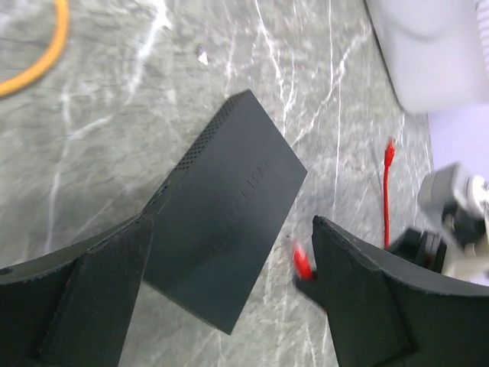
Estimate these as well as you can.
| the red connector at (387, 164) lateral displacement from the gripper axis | 224 mm right. |
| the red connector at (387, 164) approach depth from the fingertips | 238 mm. |
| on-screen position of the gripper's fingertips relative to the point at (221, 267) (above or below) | Above. |
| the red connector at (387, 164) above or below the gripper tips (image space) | Above. |
